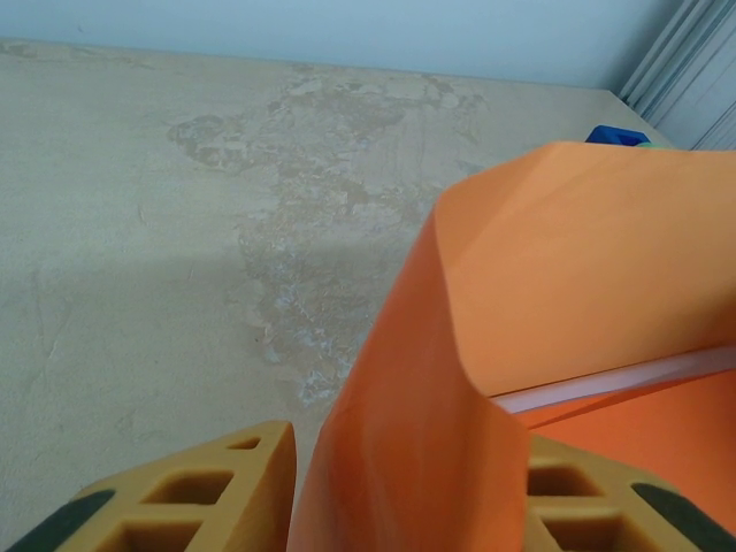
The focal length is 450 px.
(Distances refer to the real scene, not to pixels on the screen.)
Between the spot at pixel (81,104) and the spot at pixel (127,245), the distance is 17.4 cm.
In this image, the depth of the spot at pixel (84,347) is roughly 24.4 cm.
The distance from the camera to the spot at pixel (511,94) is 60.5 cm.
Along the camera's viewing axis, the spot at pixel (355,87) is 51.3 cm out.
